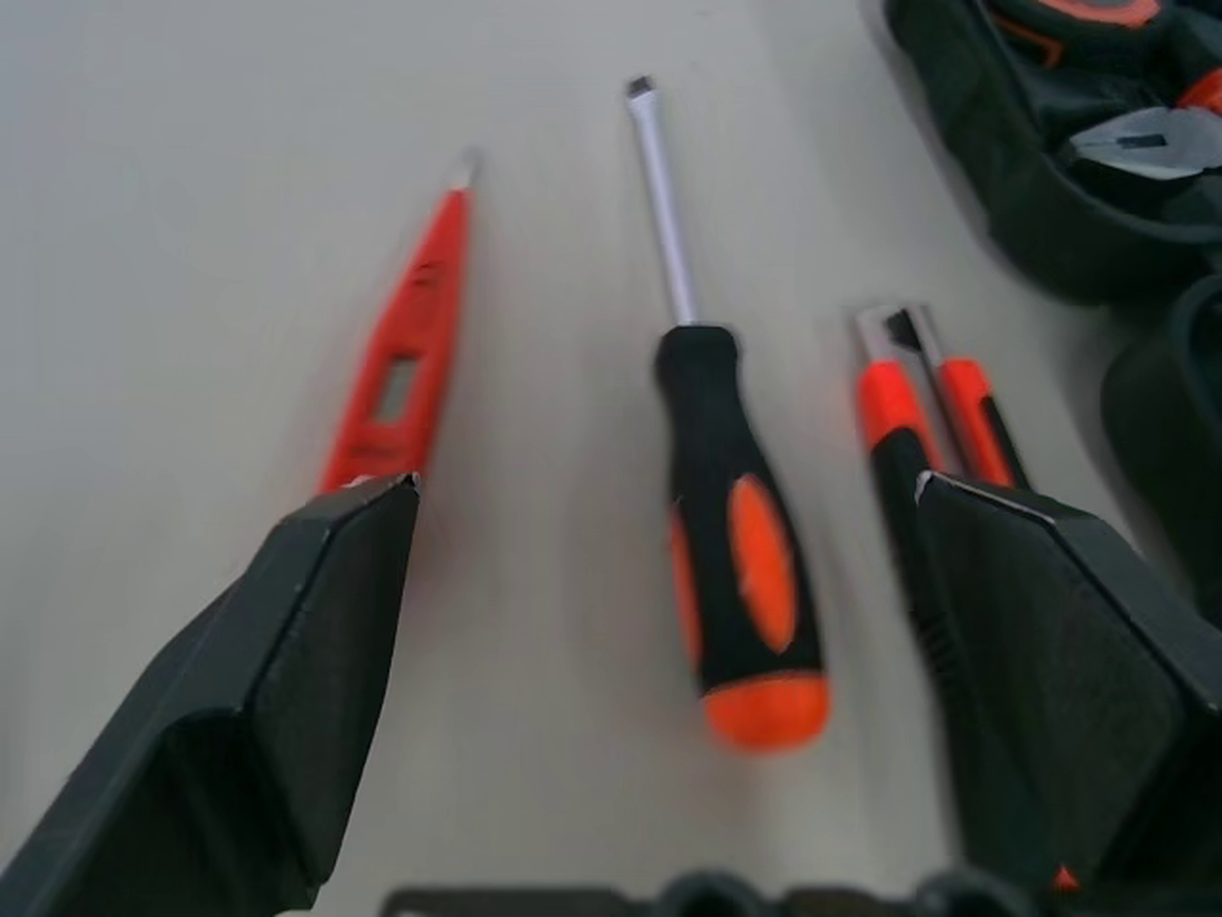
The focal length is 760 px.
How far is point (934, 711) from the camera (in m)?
0.147
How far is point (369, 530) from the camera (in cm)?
8.3
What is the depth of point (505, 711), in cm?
13.8
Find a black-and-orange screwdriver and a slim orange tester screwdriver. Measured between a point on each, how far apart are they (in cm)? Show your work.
Black-and-orange screwdriver: at (736, 518), depth ≈ 14.3 cm
Slim orange tester screwdriver: at (405, 344), depth ≈ 16.9 cm
Offset across the image ≈ 7.8 cm
Depth offset = 16.9 - 14.3 = 2.6 cm
Distance = √(offset across the image² + depth offset²) = √(7.8² + 2.6²) = 8.2 cm
